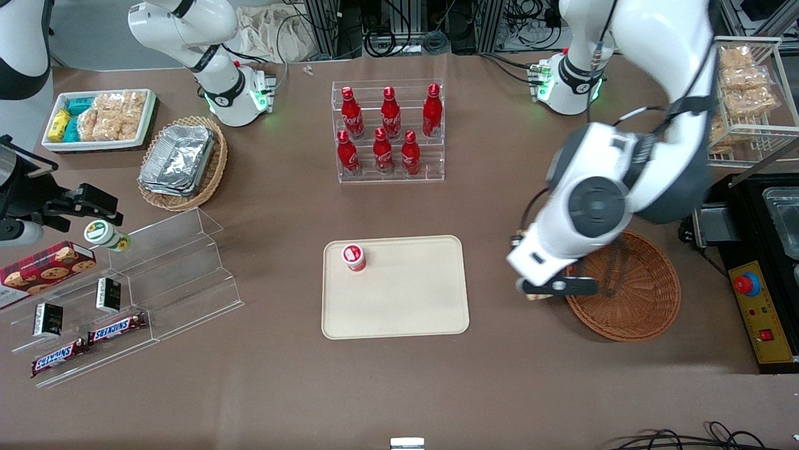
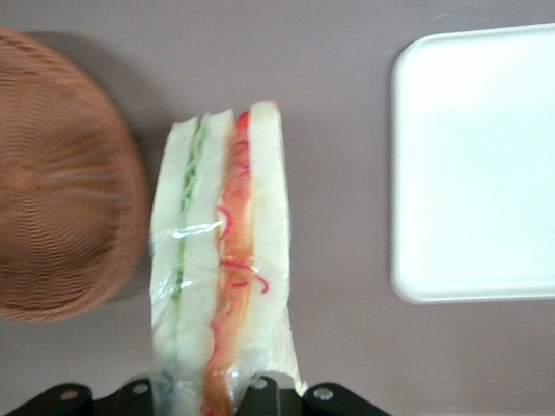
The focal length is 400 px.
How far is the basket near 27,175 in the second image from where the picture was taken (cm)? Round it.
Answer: 42
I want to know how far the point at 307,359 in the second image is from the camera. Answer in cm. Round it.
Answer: 48
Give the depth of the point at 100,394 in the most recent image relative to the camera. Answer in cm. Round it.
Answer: 53
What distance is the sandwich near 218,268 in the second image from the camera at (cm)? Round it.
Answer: 15
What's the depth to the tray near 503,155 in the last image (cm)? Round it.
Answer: 38
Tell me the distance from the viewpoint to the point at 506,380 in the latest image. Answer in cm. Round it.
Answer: 47
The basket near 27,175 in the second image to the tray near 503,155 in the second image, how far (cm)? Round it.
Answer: 48
